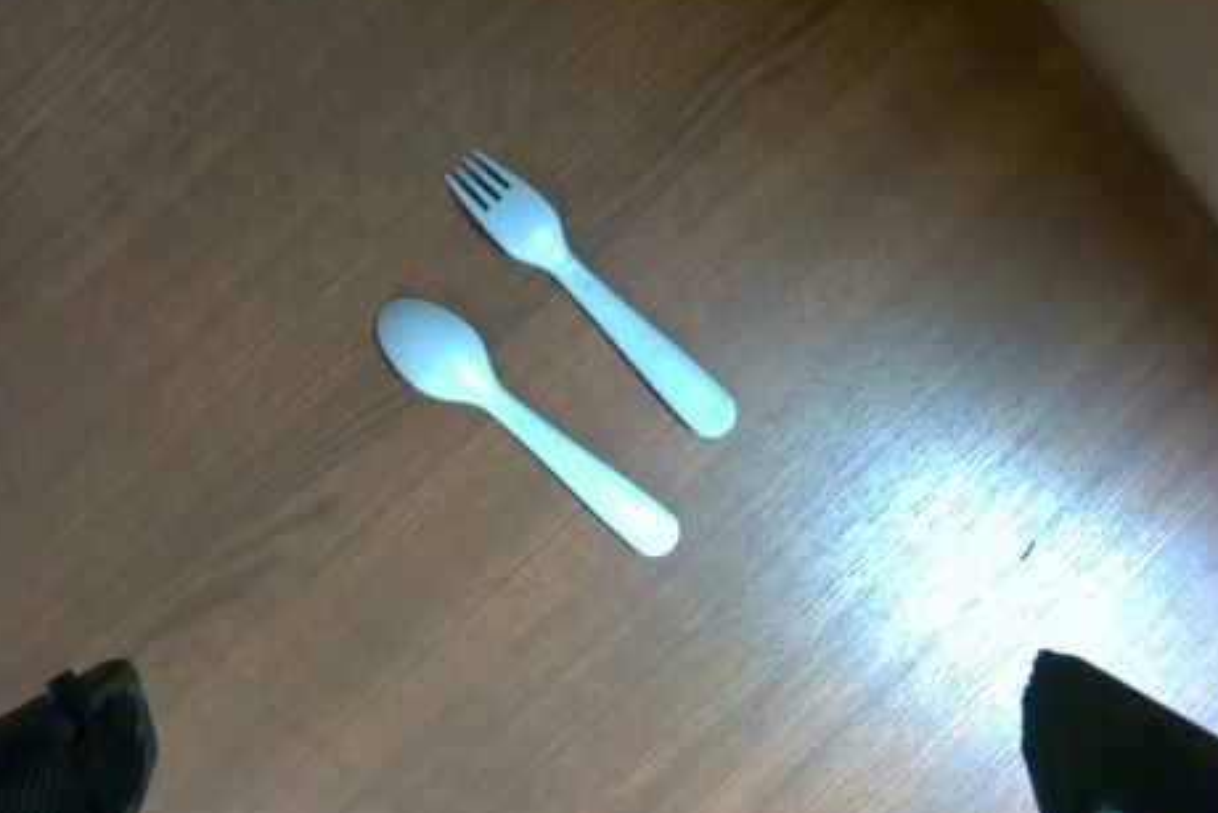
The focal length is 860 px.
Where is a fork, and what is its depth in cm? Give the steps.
Location: (499, 197)
Opposite edges: (460, 161), (726, 427)
Apparent size = √((726 − 460)² + (427 − 161)²) = 376 px
Physical size ≈ 15.9 cm
Distance from the camera = focal length × physical size ÷ apparent size = 860 × 15.9 ÷ 376 = 36.4 cm
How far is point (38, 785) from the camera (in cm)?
7.7
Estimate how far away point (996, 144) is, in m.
0.381
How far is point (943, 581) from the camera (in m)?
0.400
